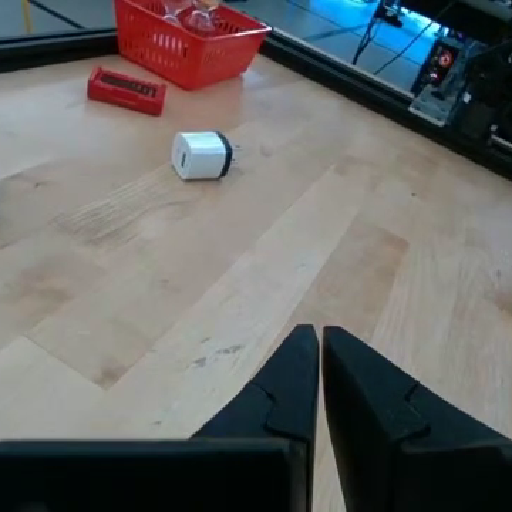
[request] In the real world, how wide is the white charger at pixel x=204, y=150? Round it. Say it as you would aloud.
[reply] Four centimetres.
